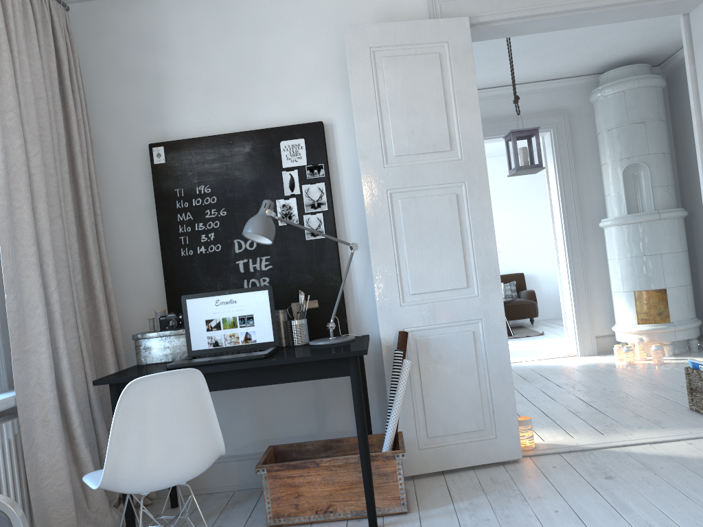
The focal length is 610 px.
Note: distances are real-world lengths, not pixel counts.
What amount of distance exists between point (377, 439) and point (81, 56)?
8.54 feet

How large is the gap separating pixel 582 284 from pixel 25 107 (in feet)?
17.1

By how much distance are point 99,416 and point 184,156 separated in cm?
139

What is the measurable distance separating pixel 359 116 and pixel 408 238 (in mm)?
671

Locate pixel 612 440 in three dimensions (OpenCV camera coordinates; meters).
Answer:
(1.42, 0.90, 3.30)

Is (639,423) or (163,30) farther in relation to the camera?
(639,423)

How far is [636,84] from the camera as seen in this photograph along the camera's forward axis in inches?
220

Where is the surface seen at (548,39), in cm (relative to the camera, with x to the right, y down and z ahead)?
(161, -193, 498)

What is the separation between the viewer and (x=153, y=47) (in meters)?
3.34

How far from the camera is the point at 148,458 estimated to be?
202 centimetres

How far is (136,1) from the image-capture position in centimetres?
334

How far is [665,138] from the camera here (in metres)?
5.69

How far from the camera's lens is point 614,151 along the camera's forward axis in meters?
5.77

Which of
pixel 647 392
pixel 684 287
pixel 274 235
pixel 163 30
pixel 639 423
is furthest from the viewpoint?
pixel 684 287

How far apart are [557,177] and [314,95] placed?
12.2ft

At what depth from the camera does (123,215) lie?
3.34 meters

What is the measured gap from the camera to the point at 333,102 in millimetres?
3291

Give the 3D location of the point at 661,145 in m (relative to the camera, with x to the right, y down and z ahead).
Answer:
(2.88, -1.20, 5.65)

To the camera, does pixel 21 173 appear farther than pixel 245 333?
No

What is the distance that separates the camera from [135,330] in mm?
3336

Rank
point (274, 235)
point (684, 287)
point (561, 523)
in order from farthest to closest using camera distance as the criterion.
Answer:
point (684, 287)
point (274, 235)
point (561, 523)

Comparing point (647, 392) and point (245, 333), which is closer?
point (245, 333)

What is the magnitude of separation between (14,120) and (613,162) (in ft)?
16.7
